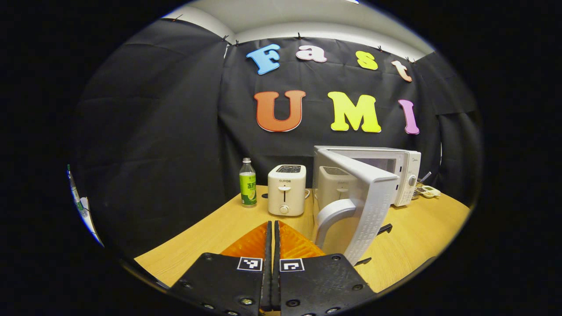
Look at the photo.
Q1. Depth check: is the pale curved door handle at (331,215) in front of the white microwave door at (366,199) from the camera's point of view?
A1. Nope.

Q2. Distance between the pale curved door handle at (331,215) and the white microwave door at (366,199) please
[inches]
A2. 1.4

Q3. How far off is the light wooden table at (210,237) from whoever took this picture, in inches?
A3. 10.5

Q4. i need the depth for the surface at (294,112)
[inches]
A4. 29.4

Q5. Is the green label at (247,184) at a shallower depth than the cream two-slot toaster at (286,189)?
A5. Nope.

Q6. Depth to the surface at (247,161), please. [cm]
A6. 46.4

